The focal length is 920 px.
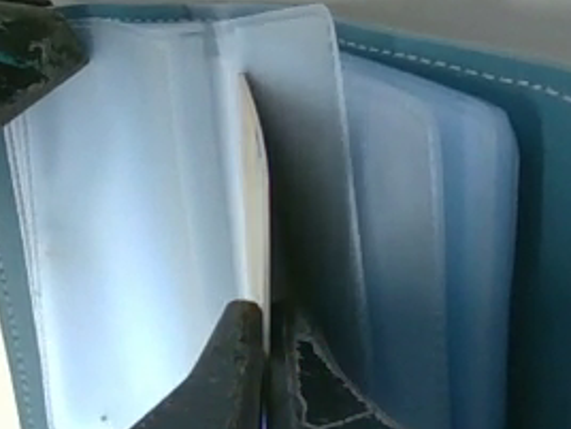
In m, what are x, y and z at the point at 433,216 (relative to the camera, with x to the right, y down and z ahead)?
(0.021, 0.000, 0.131)

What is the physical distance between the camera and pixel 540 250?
0.13m

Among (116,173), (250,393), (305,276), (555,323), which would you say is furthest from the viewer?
(116,173)

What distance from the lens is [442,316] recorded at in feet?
0.44

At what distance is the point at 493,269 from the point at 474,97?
0.079 ft

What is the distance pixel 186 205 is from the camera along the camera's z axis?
177 millimetres

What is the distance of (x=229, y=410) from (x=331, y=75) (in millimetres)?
64

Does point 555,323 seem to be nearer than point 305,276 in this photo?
Yes

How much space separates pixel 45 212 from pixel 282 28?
7.8 cm

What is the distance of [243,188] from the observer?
0.16 metres

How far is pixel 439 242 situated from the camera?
0.13 meters

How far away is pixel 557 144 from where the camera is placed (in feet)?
0.40

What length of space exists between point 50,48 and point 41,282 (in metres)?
0.06

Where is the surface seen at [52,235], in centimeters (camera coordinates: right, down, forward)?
(-5.1, 0.5, 20.2)

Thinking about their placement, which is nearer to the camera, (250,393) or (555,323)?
(250,393)

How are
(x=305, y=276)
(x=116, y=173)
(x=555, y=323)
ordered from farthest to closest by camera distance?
1. (x=116, y=173)
2. (x=305, y=276)
3. (x=555, y=323)

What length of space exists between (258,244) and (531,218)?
0.165 feet

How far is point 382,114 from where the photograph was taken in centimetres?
13.5

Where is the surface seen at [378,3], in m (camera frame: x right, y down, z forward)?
(0.015, -0.033, 0.145)

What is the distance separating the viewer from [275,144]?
153mm

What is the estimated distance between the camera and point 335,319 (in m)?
0.15
